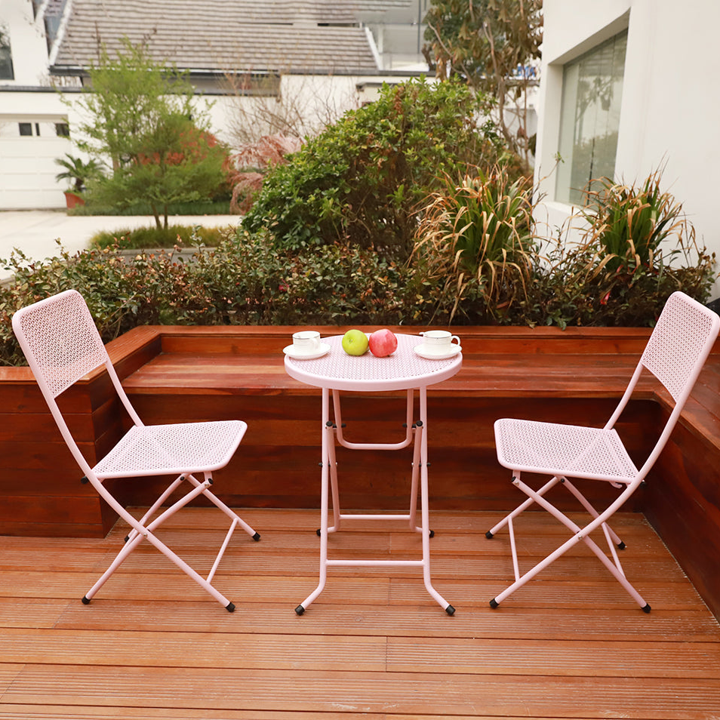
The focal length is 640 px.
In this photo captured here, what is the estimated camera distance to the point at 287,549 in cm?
254

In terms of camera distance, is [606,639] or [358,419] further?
[358,419]

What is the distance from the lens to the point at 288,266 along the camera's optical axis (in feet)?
11.9

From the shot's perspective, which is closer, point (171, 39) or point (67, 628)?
point (67, 628)

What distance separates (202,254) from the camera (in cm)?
364

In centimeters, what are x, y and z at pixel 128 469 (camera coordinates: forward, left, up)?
(209, 75, -35)

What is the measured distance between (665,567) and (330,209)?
3.05 meters

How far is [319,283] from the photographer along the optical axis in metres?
3.63

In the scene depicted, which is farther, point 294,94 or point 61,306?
point 294,94

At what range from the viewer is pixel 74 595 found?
2.28 meters

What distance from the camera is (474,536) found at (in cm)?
261

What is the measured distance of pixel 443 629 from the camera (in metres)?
2.07

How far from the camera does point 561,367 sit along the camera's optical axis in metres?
3.00

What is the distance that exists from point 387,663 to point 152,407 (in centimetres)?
149

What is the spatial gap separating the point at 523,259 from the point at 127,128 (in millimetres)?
10371

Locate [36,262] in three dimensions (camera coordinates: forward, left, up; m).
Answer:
(3.41, 1.71, 0.52)

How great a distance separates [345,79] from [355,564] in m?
17.3

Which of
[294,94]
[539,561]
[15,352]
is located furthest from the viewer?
[294,94]

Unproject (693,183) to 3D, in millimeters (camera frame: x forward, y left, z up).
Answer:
(3778, -1961, 1036)

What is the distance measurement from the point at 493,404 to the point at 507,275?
0.96 m

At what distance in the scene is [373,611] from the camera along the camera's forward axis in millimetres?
2159

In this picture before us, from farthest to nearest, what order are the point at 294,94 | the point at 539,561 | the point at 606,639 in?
the point at 294,94 → the point at 539,561 → the point at 606,639

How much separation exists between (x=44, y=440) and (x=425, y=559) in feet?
5.07
